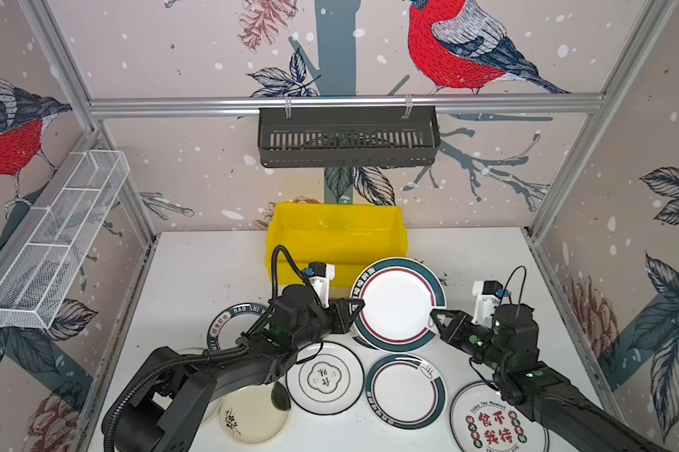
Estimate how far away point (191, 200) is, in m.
1.216
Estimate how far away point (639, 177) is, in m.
0.856
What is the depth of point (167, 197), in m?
1.199
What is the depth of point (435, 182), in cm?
117.6
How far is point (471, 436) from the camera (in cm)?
84.6
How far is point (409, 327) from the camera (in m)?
0.851
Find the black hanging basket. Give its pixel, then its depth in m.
(330, 137), 1.097 m
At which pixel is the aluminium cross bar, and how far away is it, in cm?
(536, 101), 95.3 cm
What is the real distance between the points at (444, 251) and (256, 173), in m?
0.599
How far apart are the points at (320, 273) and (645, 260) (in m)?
0.673
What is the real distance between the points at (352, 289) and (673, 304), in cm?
61.1
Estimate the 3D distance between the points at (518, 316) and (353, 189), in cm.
66.0
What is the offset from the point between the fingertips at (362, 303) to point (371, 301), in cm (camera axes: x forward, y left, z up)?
0.2, -1.8, 0.5
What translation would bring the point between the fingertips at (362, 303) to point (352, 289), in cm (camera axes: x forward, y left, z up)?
-0.7, 2.2, 3.0
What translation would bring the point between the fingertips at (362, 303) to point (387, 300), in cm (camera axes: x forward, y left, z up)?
0.3, -5.4, 0.7
